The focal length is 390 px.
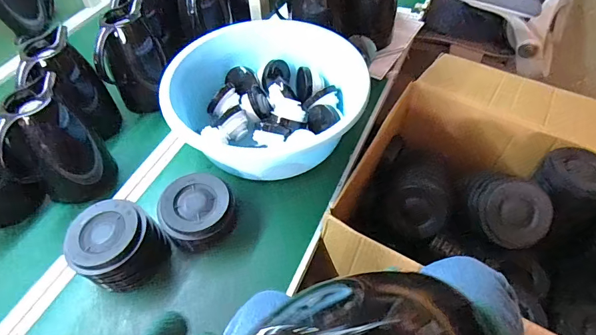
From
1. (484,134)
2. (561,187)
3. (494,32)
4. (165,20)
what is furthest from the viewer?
(494,32)

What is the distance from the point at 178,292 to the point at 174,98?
1.103 ft

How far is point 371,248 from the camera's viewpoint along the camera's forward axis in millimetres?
600

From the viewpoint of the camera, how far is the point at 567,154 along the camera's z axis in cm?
73.6

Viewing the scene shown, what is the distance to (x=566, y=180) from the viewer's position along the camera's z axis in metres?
0.73

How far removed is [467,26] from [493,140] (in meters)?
0.78

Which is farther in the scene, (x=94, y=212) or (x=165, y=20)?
(x=165, y=20)

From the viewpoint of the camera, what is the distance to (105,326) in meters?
0.56

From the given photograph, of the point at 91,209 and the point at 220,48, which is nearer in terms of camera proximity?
the point at 91,209

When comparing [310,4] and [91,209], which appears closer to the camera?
[91,209]

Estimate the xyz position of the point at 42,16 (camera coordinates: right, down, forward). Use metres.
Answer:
(-0.699, -0.413, 1.047)

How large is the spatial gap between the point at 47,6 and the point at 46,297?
866 mm

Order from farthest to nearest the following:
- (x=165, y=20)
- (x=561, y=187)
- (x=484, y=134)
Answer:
1. (x=165, y=20)
2. (x=484, y=134)
3. (x=561, y=187)

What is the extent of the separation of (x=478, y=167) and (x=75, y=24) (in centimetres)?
111.1

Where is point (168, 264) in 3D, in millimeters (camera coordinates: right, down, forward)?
(-210, 157, 625)

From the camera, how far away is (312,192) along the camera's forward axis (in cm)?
74.0

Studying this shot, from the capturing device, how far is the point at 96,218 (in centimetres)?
58.7

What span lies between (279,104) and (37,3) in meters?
0.77

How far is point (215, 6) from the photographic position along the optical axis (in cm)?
89.8

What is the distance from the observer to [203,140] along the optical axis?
671 millimetres

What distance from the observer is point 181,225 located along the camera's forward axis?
607mm

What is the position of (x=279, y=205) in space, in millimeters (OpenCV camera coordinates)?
(-35, 70, 716)

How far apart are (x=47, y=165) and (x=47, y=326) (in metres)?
0.26
